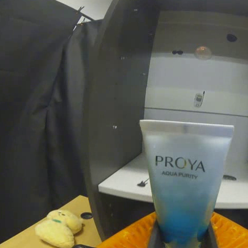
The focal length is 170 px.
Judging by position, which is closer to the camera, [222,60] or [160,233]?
[160,233]

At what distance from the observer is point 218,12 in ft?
1.43

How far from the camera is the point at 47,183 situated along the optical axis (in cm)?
87.9

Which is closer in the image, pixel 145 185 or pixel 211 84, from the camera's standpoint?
pixel 145 185

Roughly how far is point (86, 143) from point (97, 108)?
0.07 metres

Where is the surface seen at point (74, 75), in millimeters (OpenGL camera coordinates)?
(-318, 326, -982)

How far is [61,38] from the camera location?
100.4 centimetres

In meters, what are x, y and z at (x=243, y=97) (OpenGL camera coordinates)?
(0.337, 0.097, -0.404)

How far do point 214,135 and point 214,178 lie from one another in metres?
0.03

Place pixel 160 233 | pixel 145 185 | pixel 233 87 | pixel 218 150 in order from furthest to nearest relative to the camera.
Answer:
pixel 233 87, pixel 145 185, pixel 160 233, pixel 218 150

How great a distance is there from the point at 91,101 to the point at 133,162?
0.24m

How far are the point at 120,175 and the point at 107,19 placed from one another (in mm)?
349

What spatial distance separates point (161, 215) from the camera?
3.67 inches

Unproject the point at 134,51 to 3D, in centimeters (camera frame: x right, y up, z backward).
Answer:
(1.2, 20.5, -39.8)

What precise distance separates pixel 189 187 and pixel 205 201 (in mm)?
15

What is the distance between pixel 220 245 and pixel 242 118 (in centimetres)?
45.9

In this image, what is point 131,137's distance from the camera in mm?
447

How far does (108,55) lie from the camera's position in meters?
0.30

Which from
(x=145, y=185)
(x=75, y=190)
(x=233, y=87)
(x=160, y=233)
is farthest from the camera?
(x=75, y=190)

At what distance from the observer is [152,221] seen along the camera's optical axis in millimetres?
113

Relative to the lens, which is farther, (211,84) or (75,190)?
(75,190)

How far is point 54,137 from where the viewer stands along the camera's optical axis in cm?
92.9

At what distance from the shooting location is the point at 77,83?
0.96 m
